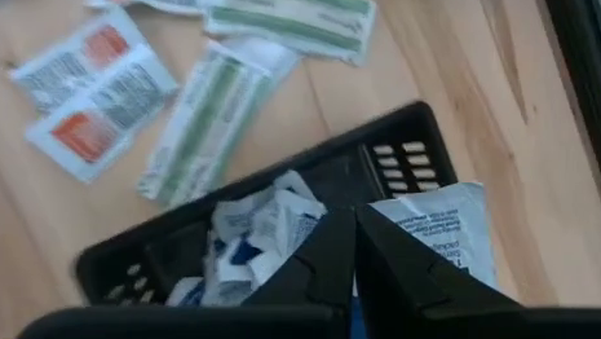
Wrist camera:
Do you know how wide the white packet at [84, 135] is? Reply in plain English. About 32 mm.
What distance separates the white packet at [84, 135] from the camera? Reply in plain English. Roughly 191 mm from the viewpoint.
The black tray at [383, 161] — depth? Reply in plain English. Somewhere near 226 mm.
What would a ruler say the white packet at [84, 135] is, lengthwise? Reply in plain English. It measures roughly 64 mm.
